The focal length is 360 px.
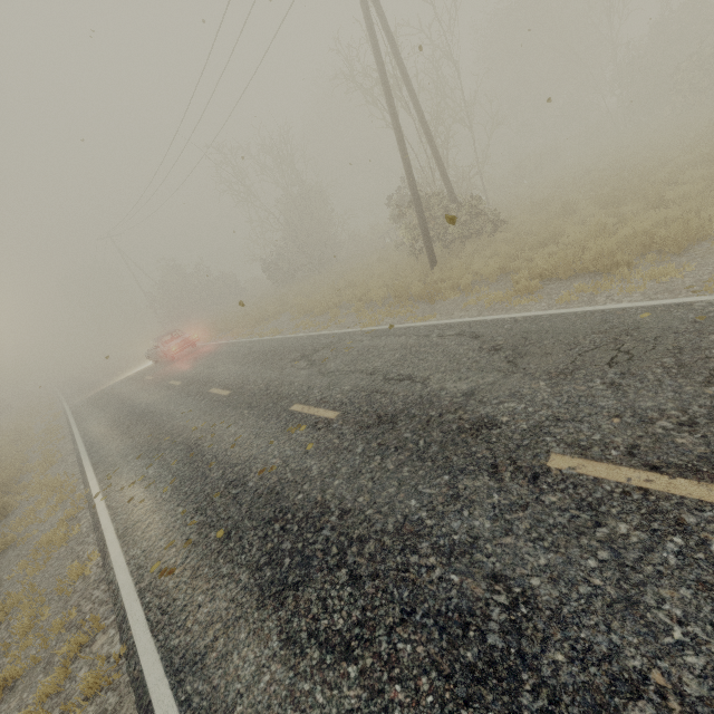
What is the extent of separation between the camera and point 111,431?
12164 mm

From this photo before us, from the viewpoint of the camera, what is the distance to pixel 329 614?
3.16m

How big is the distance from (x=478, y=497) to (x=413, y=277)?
33.8 feet

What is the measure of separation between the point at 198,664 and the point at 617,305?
718 cm

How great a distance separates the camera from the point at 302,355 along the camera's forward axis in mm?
10328

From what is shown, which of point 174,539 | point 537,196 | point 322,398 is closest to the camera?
point 174,539

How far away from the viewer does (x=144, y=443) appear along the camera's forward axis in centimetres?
945

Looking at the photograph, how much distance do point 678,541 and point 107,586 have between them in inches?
264

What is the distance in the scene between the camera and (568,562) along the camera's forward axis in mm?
2670

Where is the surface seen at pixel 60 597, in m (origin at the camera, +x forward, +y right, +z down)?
(5.46, -4.53, 3.68)

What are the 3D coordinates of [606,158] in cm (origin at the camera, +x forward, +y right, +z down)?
(1652, 1154, -916)

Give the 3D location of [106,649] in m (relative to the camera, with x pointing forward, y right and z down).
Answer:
(4.14, -2.91, 3.40)

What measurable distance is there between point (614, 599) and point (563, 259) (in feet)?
23.0

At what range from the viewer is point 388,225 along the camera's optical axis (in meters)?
29.0

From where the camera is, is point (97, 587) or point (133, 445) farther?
point (133, 445)

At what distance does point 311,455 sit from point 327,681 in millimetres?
2915

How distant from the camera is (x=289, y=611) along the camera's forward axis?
3352mm

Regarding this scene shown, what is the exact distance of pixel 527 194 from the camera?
719 inches

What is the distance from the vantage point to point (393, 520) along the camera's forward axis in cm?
371

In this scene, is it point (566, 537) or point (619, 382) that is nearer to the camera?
point (566, 537)

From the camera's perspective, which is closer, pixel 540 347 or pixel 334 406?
pixel 540 347

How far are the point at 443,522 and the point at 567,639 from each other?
1.27 metres

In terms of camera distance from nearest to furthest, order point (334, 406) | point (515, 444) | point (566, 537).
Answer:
1. point (566, 537)
2. point (515, 444)
3. point (334, 406)
